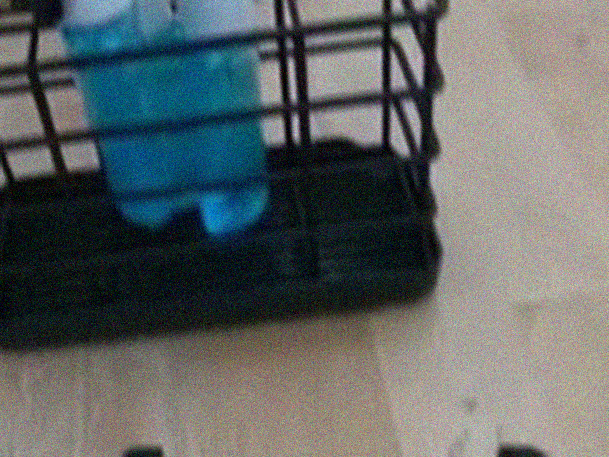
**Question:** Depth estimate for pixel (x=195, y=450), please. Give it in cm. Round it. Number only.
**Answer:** 26

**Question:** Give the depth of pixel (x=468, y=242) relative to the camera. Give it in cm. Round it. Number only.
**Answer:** 32

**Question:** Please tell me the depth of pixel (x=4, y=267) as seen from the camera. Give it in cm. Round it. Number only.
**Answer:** 29

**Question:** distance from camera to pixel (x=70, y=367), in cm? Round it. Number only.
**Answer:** 28

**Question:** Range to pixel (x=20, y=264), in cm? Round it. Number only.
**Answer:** 31

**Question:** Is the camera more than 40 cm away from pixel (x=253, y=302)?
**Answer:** nope

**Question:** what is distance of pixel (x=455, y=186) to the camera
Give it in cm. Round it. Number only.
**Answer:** 35

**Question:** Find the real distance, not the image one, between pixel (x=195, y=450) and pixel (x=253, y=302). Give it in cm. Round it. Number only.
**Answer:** 5

